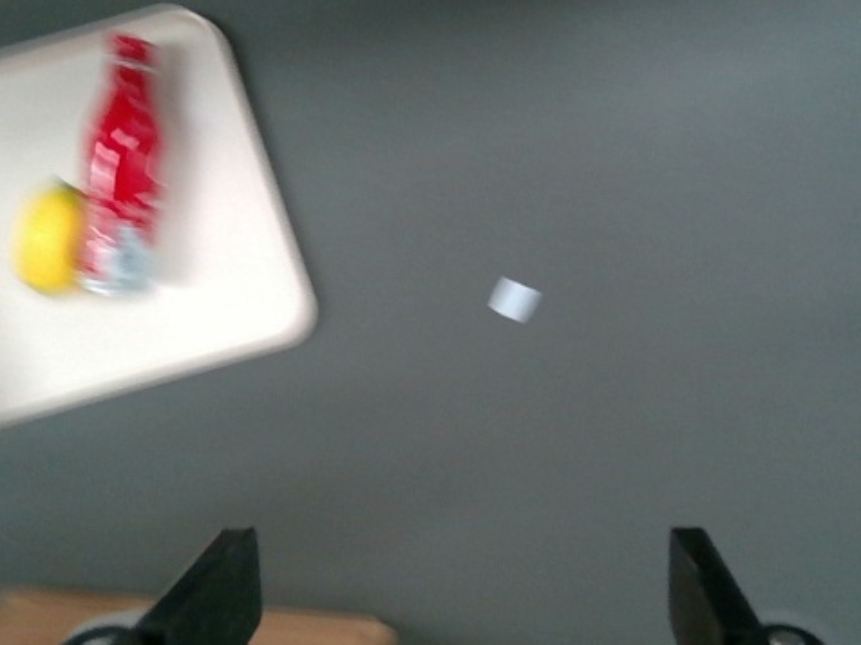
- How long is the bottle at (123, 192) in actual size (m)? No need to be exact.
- 0.19 metres
